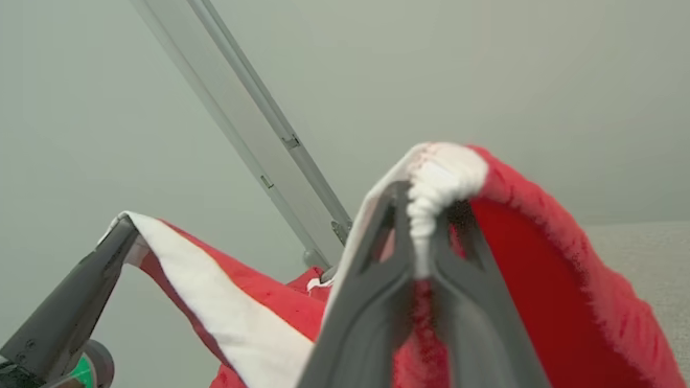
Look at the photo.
(1) Relative to the camera, is the surface at column 161, row 70 nearer than the surface at column 339, row 46?
Solution: No
(2) Say which is more distant from the camera: the surface at column 304, row 14 or the surface at column 110, row 249. Answer in a sentence.
Solution: Seen from the camera, of the surface at column 304, row 14 and the surface at column 110, row 249 the further one is the surface at column 304, row 14.
(3) Depth-wise, which is further back, the surface at column 374, row 288 or the surface at column 146, row 8? Answer in a sentence.
Solution: Given the surface at column 374, row 288 and the surface at column 146, row 8, the farther one from the lens is the surface at column 146, row 8.
